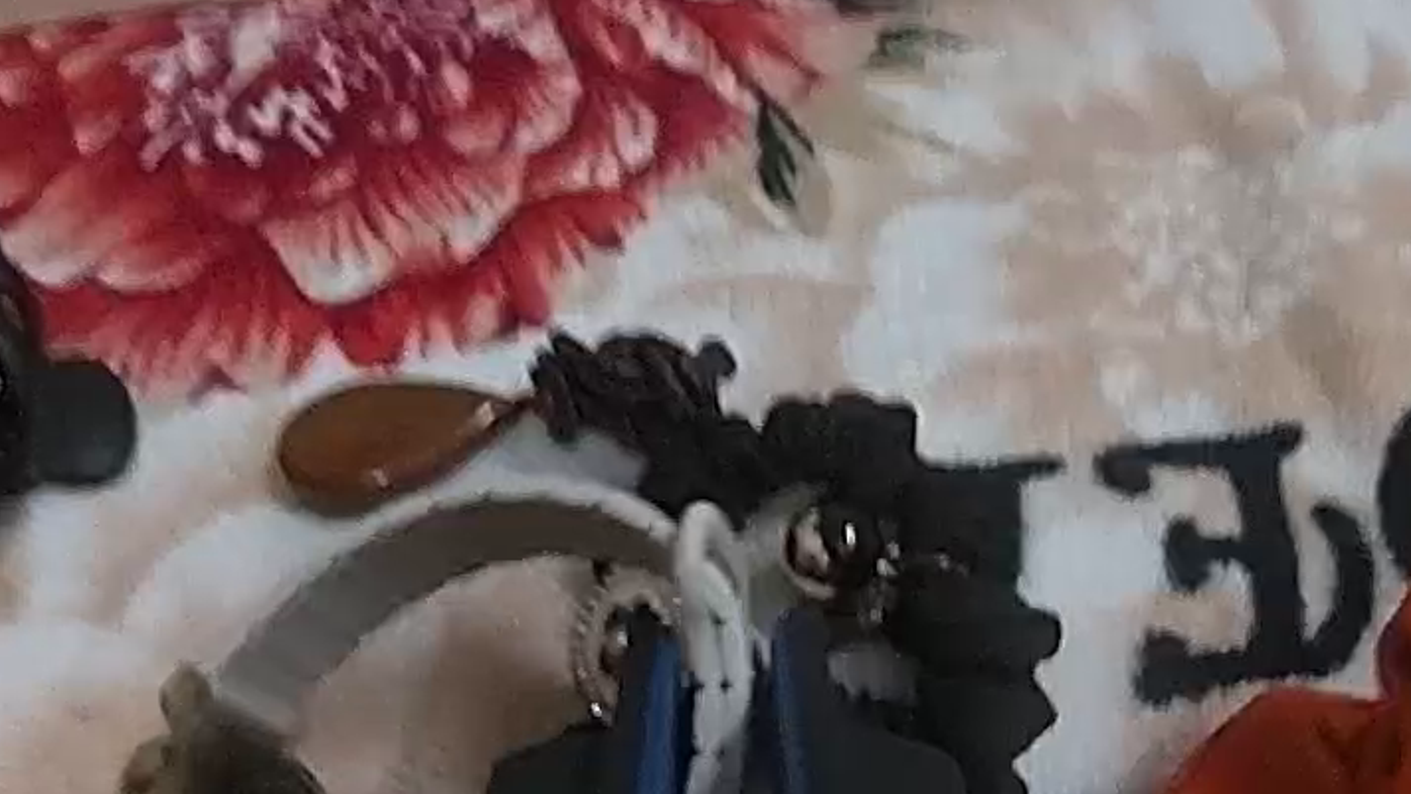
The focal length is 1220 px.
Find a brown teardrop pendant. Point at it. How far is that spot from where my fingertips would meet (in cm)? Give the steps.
Where the fingertips would meet: pixel (727, 659), depth ≈ 12.9 cm
Brown teardrop pendant: pixel (355, 448), depth ≈ 18.9 cm
Forward = object depth − fingertip depth = 18.9 − 12.9 = 6.0 cm
Right of the fingertips ≈ -5.9 cm
Down from the fingertips ≈ -1.6 cm
Straight-line distance = √(forward² + right² + down²) = √(6.0² + (-5.9)² + (-1.6)²) = 8.6 cm
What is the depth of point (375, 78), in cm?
27.7
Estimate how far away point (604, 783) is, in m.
0.09
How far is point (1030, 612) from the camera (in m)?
0.15
